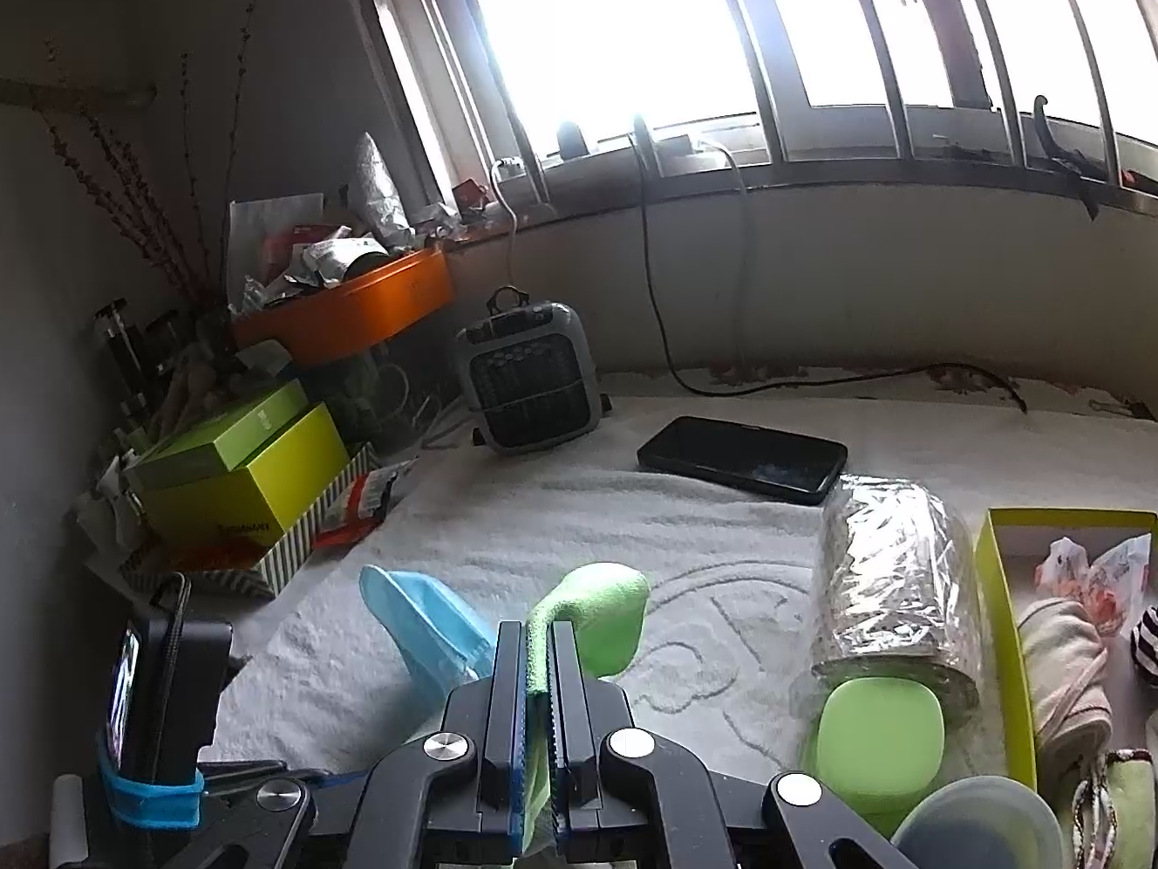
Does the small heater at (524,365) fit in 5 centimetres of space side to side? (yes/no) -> No.
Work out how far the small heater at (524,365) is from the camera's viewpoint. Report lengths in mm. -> 455 millimetres.
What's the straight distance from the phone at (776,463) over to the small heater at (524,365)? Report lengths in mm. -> 225 millimetres.
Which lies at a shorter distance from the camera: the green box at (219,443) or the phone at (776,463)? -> The phone.
